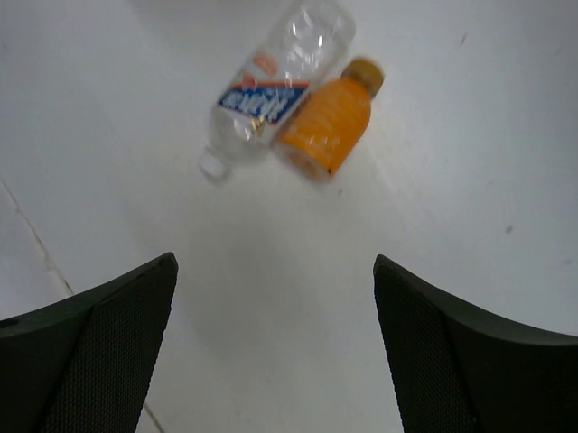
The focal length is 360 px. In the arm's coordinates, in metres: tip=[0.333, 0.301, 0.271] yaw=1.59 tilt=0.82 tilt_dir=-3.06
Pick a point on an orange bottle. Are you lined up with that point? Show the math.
Orange bottle: pixel (331, 122)
Spot straight below the gripper: (298, 220)
Error right in the picture: about 0.032 m
Error up in the picture: about 0.095 m
Picture right, in the arm's axes = (cos(yaw), sin(yaw)) = (cos(1.59), sin(1.59)) = (-0.019, 1.000)
Picture up, in the arm's axes = (-sin(yaw), cos(yaw)) = (-1.000, -0.019)
Move = error right * picture right + error up * picture up = 0.032 * (-0.019, 1.000) + 0.095 * (-1.000, -0.019) = (-0.096, 0.030) m
Target = tip + move = (0.333, 0.301) + (-0.096, 0.030) = (0.237, 0.331) m
Length of the move = sqrt((-0.096)^2 + 0.030^2) = 0.101 m
Lined up (within 0.02 m)? 0.101 >= 0.02, so no
